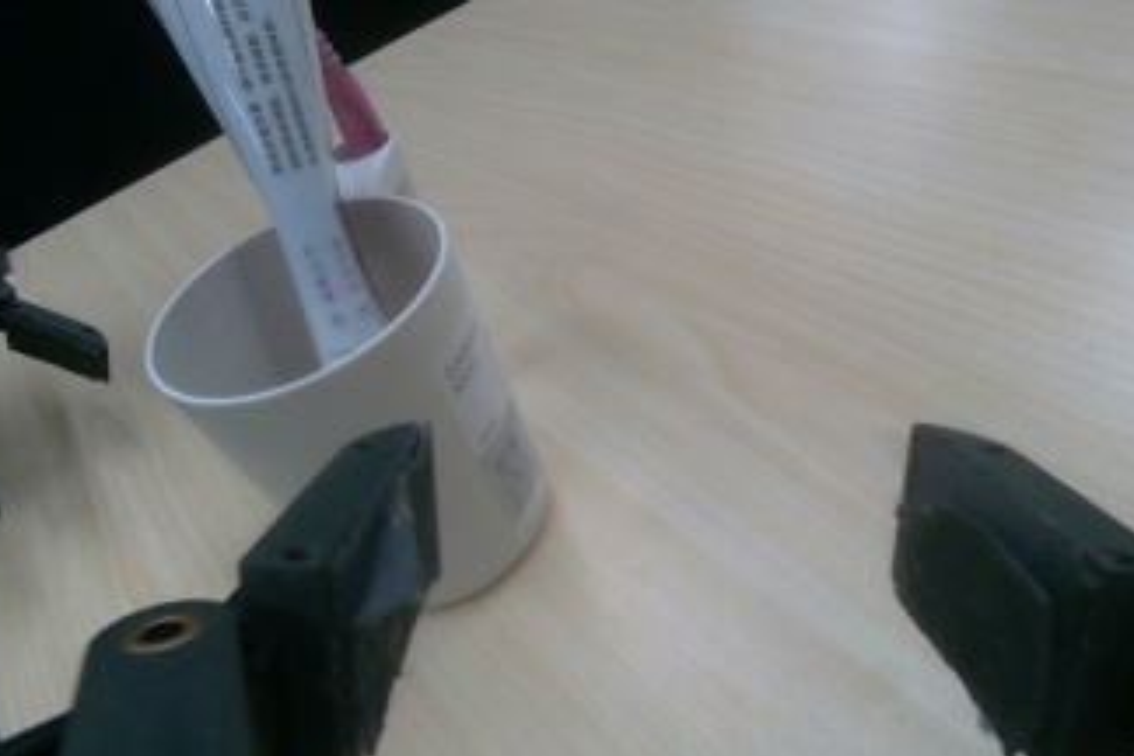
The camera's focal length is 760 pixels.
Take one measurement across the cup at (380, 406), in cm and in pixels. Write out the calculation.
Physical size: about 6.5 cm
Edge pixels: (239, 465), (495, 360)
Size in the image = sqrt((495 - 239)^2 + (465 - 360)^2) = 277 px
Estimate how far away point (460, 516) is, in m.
0.205
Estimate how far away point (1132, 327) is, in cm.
24.0
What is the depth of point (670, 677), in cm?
20.0
